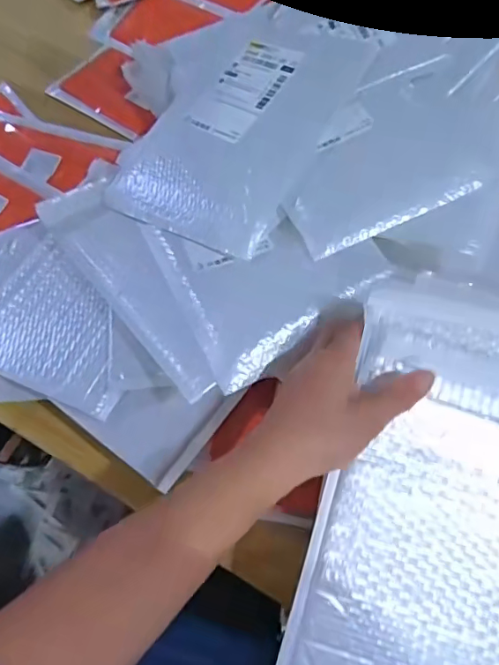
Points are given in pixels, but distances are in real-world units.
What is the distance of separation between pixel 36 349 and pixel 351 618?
32.8 cm

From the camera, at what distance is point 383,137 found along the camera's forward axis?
463 millimetres

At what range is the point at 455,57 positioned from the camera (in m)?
0.486

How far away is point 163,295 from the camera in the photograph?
43.2cm

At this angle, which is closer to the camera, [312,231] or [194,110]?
[312,231]

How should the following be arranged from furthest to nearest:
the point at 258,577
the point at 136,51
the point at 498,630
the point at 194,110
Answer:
the point at 136,51 > the point at 194,110 > the point at 258,577 > the point at 498,630

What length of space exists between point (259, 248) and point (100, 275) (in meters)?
0.150

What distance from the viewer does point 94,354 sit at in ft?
1.418

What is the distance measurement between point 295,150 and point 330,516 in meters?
0.324

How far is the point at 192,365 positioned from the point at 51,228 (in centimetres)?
21.9

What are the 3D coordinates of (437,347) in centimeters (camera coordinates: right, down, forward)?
(13.9, 1.1, 36.7)

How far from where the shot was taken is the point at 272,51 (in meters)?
0.512

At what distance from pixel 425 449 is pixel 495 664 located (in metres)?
0.144

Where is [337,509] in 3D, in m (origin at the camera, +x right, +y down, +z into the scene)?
(0.061, 0.123, 0.346)

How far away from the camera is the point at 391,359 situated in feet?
1.189

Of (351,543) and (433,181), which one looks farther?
(433,181)

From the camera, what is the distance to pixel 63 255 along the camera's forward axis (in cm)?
48.4

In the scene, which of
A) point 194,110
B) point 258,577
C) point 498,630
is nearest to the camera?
point 498,630

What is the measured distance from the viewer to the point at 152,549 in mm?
324

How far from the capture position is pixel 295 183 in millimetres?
457

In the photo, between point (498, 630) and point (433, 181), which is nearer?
point (498, 630)

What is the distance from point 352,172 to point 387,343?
0.598 feet

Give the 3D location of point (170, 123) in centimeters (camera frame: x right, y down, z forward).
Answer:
(-8.0, -21.1, 50.2)
